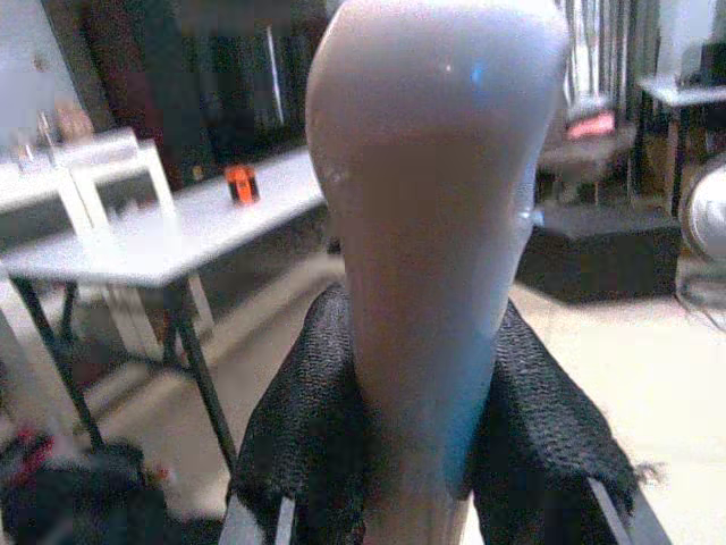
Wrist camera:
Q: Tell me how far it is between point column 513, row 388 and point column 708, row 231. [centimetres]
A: approximately 175.8 cm
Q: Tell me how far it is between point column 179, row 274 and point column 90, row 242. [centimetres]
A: approximately 45.3 cm
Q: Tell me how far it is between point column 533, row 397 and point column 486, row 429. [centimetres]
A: approximately 0.9 cm
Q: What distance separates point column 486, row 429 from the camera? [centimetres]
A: approximately 7.1 cm
